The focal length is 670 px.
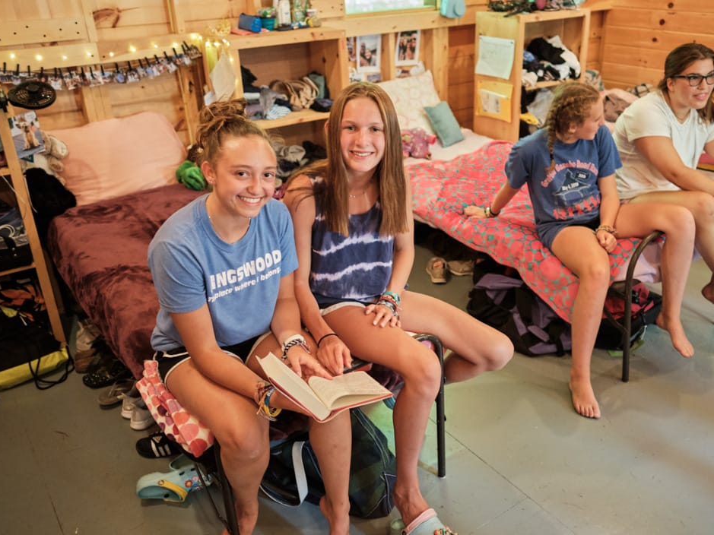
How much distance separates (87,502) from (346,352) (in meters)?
0.98

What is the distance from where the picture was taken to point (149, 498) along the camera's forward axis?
2.07 metres

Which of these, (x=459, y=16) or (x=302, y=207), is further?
(x=459, y=16)

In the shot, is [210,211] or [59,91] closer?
[210,211]

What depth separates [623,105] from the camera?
13.7 ft

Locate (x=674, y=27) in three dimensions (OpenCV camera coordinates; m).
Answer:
(2.06, -1.56, 4.21)

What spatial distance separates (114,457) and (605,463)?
5.25 feet

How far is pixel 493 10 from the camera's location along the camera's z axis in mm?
4038

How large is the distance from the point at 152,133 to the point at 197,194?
0.43 meters

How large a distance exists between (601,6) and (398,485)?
3.97m

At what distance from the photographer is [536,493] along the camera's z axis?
1.98m

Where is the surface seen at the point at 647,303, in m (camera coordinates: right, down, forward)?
(1.19, 0.15, 2.66)

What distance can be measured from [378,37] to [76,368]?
253 centimetres

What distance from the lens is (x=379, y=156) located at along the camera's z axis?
1870 millimetres

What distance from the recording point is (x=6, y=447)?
2360mm

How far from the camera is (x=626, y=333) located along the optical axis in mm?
2412

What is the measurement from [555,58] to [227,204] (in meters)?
3.25

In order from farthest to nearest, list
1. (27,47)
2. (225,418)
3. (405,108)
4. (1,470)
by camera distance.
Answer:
1. (405,108)
2. (27,47)
3. (1,470)
4. (225,418)

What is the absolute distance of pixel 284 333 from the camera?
181cm

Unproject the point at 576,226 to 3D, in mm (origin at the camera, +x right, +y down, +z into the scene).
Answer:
(836, -155, 2492)

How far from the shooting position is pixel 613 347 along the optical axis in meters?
2.65

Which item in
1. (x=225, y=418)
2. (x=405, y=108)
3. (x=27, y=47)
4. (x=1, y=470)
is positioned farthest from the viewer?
(x=405, y=108)
